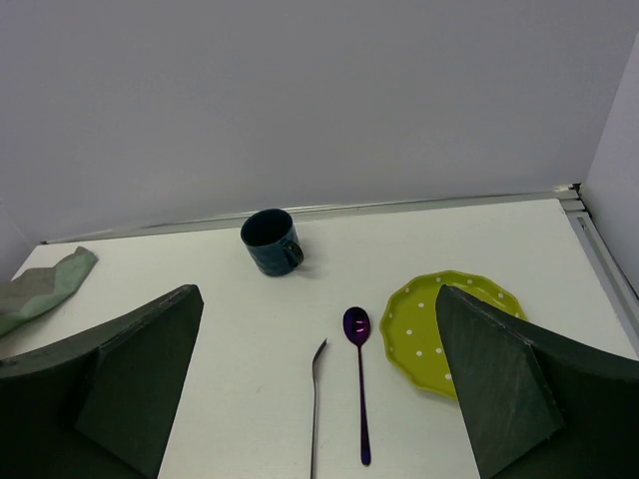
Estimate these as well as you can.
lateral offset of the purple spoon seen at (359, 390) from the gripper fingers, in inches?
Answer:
right 2.2 in
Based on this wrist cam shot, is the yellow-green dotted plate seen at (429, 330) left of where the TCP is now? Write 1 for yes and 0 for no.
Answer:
0
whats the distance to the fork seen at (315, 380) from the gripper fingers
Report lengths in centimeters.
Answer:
42.5 cm
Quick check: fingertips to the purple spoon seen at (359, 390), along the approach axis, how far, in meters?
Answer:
0.105 m
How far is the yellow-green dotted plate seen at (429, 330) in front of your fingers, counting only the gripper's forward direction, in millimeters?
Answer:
180 mm
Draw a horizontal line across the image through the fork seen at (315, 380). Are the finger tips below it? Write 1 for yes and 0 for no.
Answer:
0
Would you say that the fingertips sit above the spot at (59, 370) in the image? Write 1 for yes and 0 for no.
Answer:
1
